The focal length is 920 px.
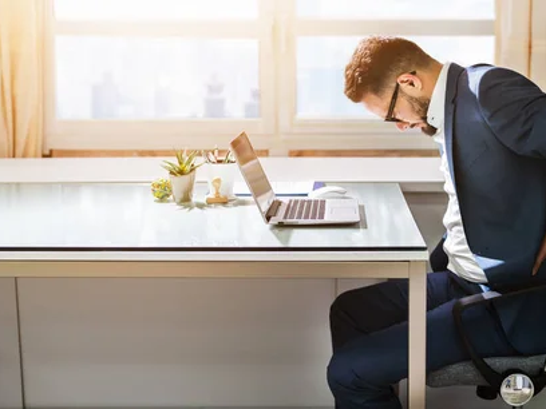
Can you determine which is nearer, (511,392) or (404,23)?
(511,392)

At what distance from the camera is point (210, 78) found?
3281 mm

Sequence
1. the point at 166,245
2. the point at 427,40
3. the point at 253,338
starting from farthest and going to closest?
1. the point at 427,40
2. the point at 253,338
3. the point at 166,245

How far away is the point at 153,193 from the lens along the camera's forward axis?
7.87 ft

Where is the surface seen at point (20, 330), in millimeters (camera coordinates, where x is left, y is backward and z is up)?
(751, -2776, -377)

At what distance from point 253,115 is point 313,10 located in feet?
1.39

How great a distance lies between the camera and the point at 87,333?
9.06 ft

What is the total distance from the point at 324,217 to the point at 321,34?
1283mm

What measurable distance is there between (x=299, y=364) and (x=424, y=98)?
1.06m

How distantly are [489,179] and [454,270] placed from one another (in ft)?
1.05

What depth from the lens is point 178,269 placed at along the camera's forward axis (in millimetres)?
1841

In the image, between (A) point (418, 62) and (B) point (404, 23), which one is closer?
(A) point (418, 62)

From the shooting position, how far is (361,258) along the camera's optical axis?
179 cm

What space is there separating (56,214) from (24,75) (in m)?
1.16

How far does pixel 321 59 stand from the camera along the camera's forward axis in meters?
3.24

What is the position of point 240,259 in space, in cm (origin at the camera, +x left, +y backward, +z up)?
(6, -182, -11)

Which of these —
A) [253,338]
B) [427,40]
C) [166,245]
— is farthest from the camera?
[427,40]

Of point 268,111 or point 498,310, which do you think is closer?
point 498,310

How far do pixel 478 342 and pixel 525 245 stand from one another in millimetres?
230

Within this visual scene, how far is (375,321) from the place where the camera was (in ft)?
7.49

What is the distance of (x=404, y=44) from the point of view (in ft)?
6.54

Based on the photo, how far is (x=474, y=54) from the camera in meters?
3.23

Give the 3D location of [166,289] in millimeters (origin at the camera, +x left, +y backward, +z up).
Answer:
(313, -2732, -250)
